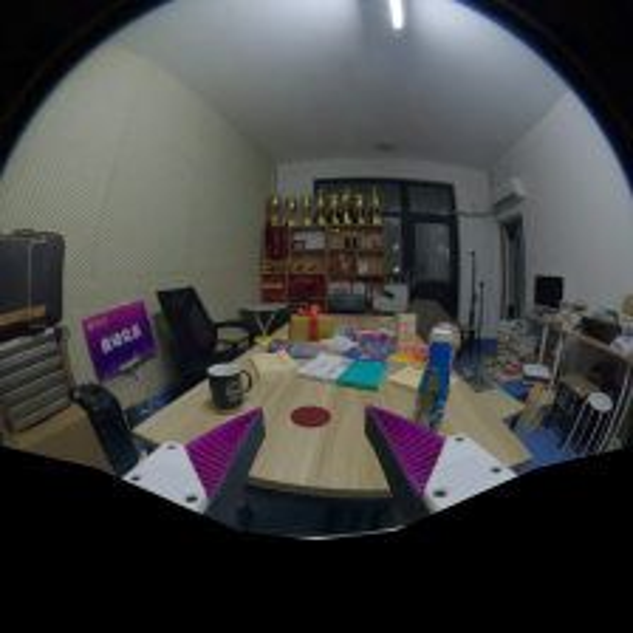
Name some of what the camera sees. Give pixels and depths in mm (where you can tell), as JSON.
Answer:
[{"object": "purple sign", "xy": [120, 340], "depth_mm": 1243}, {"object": "bench", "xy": [326, 439], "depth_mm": 438}, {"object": "water bottle", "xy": [436, 371]}, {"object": "strip light", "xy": [399, 15]}, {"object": "black office chair", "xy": [193, 320], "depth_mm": 1683}]

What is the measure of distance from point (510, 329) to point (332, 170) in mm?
3377

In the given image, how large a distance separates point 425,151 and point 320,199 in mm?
1820

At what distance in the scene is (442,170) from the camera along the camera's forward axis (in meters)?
3.148

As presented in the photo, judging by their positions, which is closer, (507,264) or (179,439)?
(179,439)

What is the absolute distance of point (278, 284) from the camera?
3669 millimetres

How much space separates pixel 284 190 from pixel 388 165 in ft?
5.775

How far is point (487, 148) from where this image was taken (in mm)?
2170

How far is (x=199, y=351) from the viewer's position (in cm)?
164.0

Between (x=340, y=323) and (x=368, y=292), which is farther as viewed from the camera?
(x=368, y=292)

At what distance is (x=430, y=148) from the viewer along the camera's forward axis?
8.799 ft

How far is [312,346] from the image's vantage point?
3.399 ft

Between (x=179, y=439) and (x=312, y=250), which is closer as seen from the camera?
(x=179, y=439)

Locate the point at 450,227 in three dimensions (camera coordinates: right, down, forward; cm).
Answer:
(211.4, -139.7, 334.8)

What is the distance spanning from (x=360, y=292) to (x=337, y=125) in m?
2.320

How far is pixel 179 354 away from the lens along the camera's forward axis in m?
1.422

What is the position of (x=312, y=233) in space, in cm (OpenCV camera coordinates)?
(-8.7, -123.0, 357.3)

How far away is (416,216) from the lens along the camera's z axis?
11.246 ft
